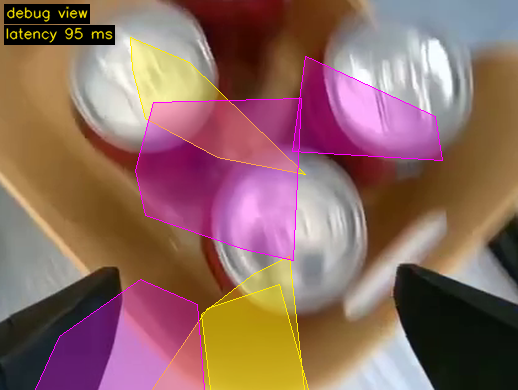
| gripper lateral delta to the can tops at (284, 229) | Right by 1.3 cm. |
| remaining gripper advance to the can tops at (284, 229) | 4.6 cm. |
